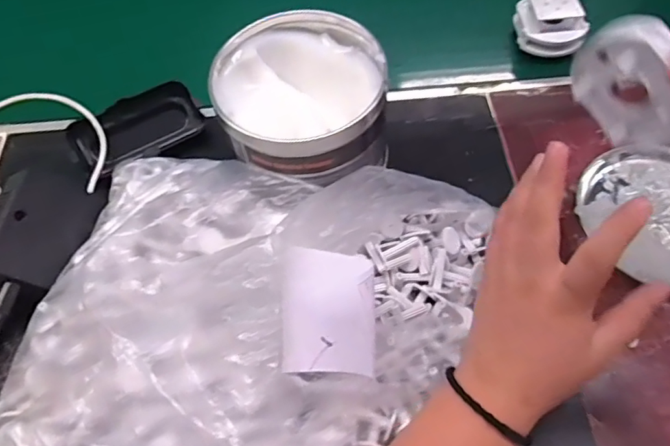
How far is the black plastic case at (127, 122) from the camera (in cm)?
45.8
